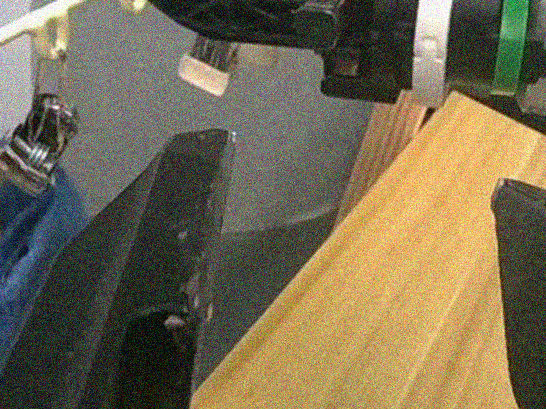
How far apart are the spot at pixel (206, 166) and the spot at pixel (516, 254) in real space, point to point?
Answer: 4.4 cm
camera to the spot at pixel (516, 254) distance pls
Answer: It's about 9.5 cm away.
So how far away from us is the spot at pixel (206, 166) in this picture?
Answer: Its depth is about 8.3 cm.
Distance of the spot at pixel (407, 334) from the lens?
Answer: Around 45.4 cm.
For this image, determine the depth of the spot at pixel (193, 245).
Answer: Somewhere near 7.2 cm.
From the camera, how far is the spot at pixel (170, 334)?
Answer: Maybe 6.6 cm.
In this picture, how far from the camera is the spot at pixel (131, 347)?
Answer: Around 6.5 cm.
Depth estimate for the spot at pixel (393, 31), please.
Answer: It's about 23.2 cm away.
